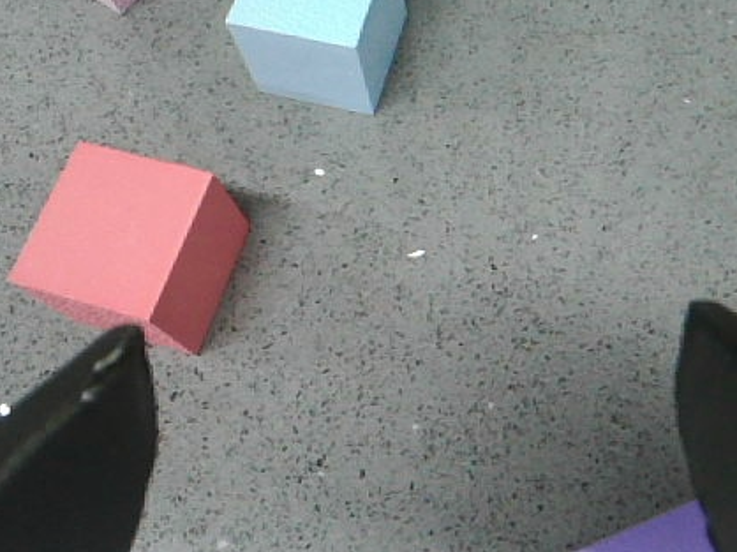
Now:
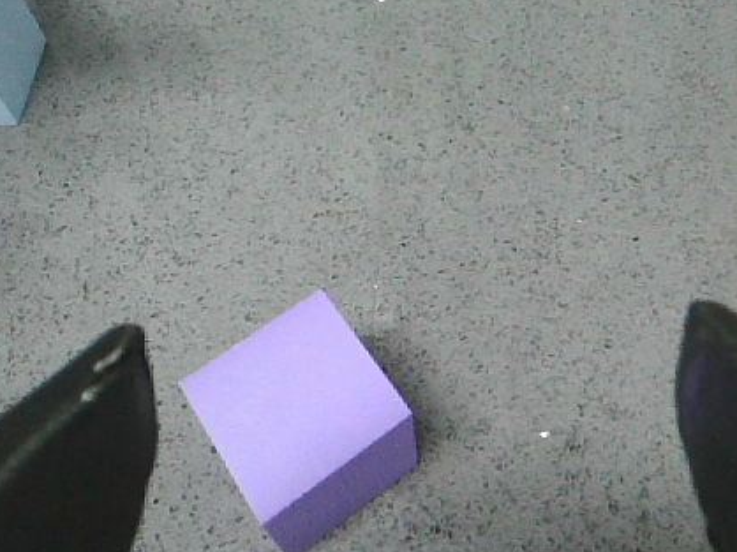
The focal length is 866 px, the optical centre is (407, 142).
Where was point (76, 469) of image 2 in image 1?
on the gripper
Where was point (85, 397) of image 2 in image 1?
on the gripper
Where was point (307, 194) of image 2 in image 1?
[692, 279]
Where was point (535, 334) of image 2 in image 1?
out of view
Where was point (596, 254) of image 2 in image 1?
out of view
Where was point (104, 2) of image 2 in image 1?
out of view
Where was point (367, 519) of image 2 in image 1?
out of view
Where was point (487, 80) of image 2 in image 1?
out of view
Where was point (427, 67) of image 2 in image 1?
out of view
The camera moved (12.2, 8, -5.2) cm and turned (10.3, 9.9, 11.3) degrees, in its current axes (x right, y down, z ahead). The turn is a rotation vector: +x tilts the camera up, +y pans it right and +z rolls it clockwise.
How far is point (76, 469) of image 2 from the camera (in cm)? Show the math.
In image 1: it moves with the camera, so can't triangulate
Depth by eye ≈ 9.1 cm
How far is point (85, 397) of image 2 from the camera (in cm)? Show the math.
In image 1: it moves with the camera, so can't triangulate
Depth by eye ≈ 9.4 cm
